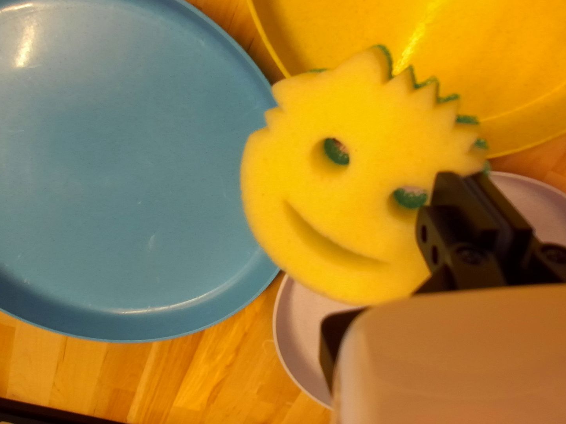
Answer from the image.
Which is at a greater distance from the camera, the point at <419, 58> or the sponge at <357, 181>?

The more distant is the point at <419, 58>.

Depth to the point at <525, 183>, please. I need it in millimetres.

Maybe 265 millimetres.

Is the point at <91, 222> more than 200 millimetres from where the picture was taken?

yes

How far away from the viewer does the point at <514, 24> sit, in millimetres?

Estimated at 231 millimetres.

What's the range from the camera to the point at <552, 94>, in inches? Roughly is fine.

It's about 10 inches away.

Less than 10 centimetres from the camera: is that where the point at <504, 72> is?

no

